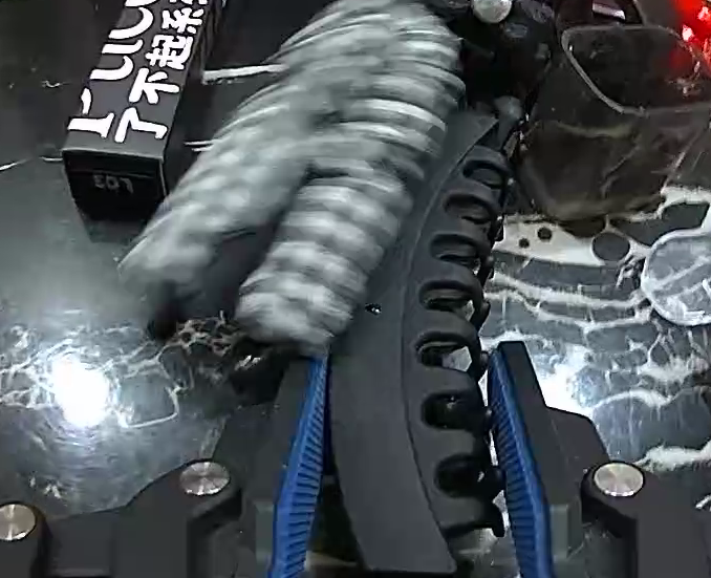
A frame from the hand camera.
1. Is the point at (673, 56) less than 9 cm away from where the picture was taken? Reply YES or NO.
NO
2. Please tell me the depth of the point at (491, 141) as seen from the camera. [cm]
Around 14.7 cm
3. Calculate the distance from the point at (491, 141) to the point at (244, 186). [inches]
Around 2.5 in
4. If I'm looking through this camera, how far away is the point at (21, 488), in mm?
Around 114 mm
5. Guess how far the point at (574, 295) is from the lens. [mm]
Around 154 mm
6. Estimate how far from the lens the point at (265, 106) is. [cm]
Around 12.7 cm
